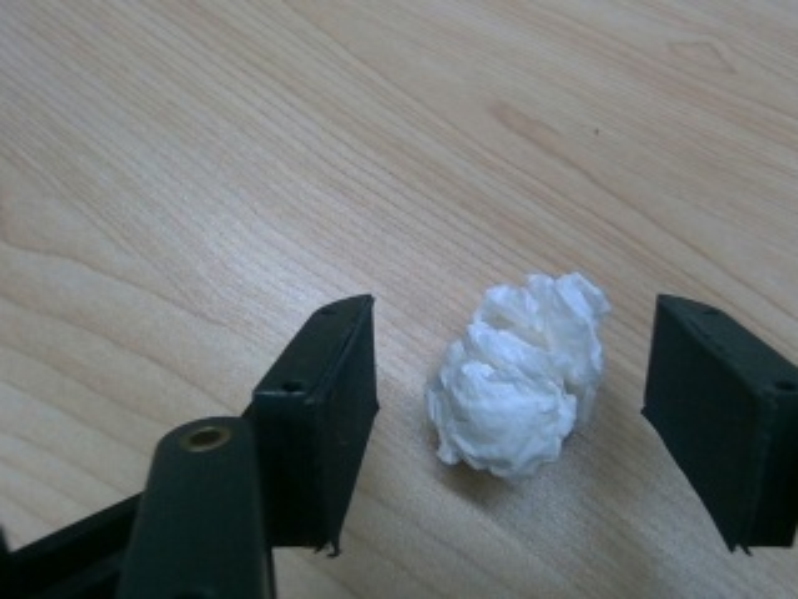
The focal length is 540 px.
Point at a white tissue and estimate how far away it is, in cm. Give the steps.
Position in the image: (509, 393)
Edges: (465, 460), (587, 281)
Size in the image = sqrt((587 - 465)**2 + (460 - 281)**2) = 217 px
Real size ~ 3.7 cm
Distance = focal length * real size / size in the image = 540 * 3.7 / 217 = 9.2 cm
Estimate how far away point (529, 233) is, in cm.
13.7
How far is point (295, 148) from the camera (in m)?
0.15
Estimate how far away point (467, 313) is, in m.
0.13
